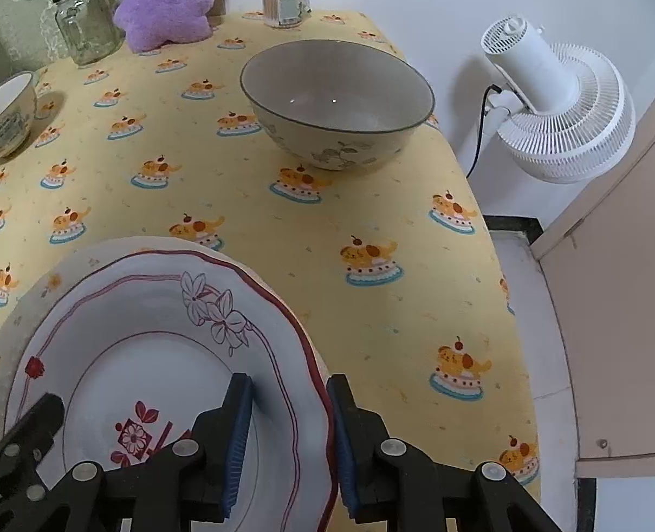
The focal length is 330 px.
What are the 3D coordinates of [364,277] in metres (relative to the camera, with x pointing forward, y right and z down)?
(0.205, 0.023, 0.007)

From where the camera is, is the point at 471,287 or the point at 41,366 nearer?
the point at 41,366

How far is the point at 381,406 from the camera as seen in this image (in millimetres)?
170

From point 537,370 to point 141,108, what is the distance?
1.226 m

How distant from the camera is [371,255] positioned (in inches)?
8.38

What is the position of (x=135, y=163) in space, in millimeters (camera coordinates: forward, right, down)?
(236, -156, -90)

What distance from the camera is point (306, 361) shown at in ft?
0.359

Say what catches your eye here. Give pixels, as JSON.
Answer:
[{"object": "white fan", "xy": [556, 108]}]

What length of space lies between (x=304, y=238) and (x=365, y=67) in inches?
5.72

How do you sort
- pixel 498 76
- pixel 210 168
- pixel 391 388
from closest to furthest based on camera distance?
pixel 391 388, pixel 210 168, pixel 498 76

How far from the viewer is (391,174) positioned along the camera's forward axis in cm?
24.9

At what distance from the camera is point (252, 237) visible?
0.690ft

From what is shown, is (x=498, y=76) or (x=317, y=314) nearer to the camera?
(x=317, y=314)

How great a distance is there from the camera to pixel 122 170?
23.1 centimetres

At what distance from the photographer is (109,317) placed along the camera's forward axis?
0.133 metres

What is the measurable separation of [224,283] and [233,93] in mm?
239

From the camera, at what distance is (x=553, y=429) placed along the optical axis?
2.773 feet

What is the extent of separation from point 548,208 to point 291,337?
127.2 centimetres
